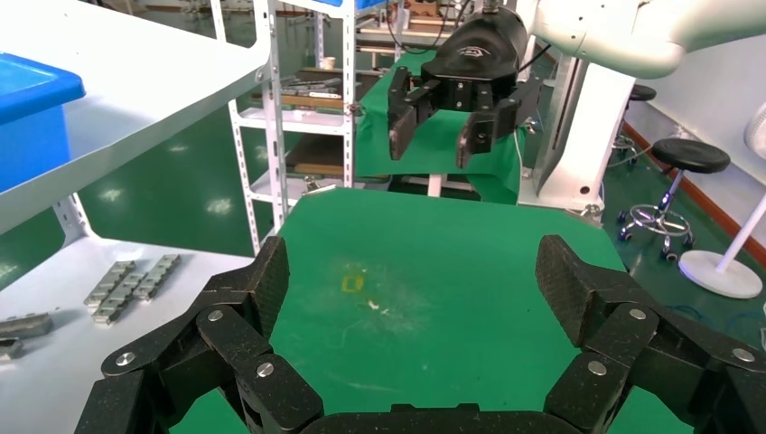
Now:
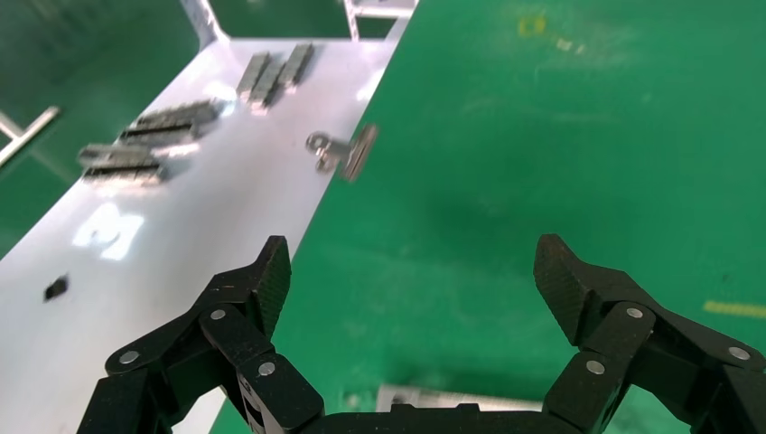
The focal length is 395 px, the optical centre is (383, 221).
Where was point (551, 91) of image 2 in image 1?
[352, 354]
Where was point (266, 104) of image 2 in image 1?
[111, 320]
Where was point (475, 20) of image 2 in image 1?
[310, 271]
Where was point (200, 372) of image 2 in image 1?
on the gripper
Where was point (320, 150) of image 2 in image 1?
hidden
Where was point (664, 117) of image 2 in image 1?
[432, 390]
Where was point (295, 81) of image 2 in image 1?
[151, 296]
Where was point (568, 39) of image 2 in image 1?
[378, 300]
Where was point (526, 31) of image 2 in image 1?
[347, 287]
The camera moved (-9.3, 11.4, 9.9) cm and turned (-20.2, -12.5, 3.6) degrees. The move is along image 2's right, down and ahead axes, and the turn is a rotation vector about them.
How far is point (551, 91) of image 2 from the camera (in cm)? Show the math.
Match in image 1: (352, 354)
Lens distortion: small
Without the rotation = (352, 354) rotated by (20.2, 12.5, -3.6) degrees = (443, 209)
Disparity in y = 209 - 91 = 118 px
Pixels from centre = 209 - 221 = -12 px
Depth = (focal length × move down - pixels from centre × move ahead) / disparity = (395 × 11.4 - (-12) × 9.9) / 118 = (4503 - (-118.8)) / 118 = 4621.8 / 118 = 39.2 cm
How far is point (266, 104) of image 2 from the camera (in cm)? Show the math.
Match in image 1: (111, 320)
Lens distortion: small
Without the rotation = (111, 320) rotated by (20.2, 12.5, -3.6) degrees = (230, 187)
Disparity in y = 187 - 104 = 83 px
Pixels from centre = 187 - 221 = -34 px
Depth = (focal length × move down - pixels from centre × move ahead) / disparity = (395 × 11.4 - (-34) × 9.9) / 83 = (4503 - (-336.6)) / 83 = 4839.6 / 83 = 58.3 cm
